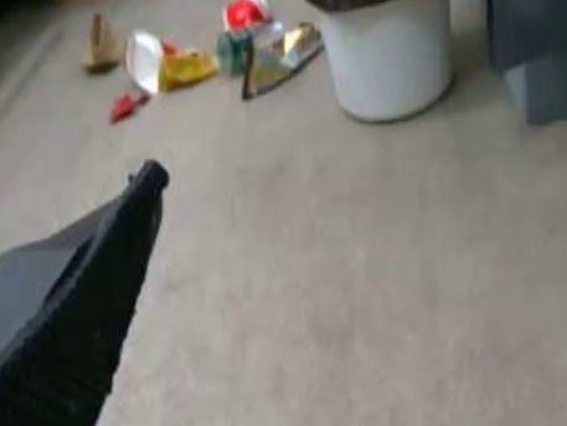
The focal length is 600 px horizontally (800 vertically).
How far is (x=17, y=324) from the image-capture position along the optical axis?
8.6 cm

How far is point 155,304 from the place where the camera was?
2.664 feet

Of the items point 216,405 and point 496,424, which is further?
point 216,405

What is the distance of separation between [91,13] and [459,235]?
4.691 feet

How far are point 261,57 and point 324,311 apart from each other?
1.768 feet

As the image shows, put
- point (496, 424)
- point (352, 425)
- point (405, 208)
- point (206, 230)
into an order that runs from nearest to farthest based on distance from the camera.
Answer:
1. point (496, 424)
2. point (352, 425)
3. point (405, 208)
4. point (206, 230)

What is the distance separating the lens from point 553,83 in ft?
2.619

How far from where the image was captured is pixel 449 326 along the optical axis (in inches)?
24.59

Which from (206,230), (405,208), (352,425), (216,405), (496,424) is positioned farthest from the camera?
(206,230)

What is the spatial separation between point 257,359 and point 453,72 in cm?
53.8

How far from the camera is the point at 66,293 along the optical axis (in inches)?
3.62

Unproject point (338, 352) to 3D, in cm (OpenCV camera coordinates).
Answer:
(6.1, 11.3, 65.2)

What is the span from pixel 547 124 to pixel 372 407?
44.5cm

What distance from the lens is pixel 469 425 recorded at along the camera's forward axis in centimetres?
53.4

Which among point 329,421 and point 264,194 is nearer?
point 329,421

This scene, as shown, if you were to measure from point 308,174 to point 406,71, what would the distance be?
192mm

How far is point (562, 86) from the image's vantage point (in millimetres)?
799

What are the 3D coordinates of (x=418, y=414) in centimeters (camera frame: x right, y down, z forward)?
(12.9, 14.4, 56.2)

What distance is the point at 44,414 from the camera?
3.39 inches

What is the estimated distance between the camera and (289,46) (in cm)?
120.4

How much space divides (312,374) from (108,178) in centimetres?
58.6

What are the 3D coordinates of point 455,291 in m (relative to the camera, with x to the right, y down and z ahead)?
(0.194, 0.066, 0.656)

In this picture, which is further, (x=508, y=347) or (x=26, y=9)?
(x=26, y=9)
